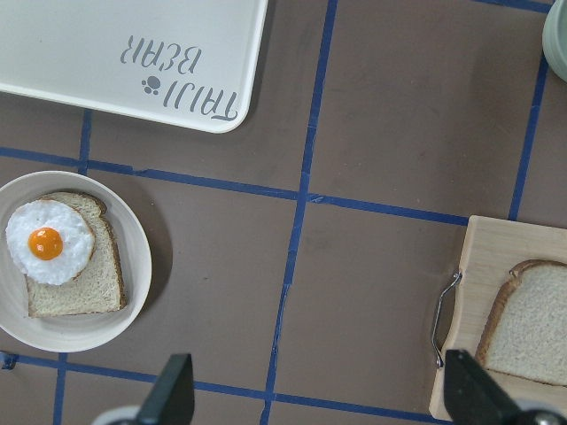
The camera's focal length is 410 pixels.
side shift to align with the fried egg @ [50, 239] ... 0.26 metres left
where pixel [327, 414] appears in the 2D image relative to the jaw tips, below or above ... below
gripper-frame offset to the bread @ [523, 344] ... 0.25 metres right, 0.12 metres down, 0.28 metres forward
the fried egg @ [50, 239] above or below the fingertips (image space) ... above
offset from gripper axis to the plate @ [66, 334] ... 0.26 metres left, 0.11 metres down
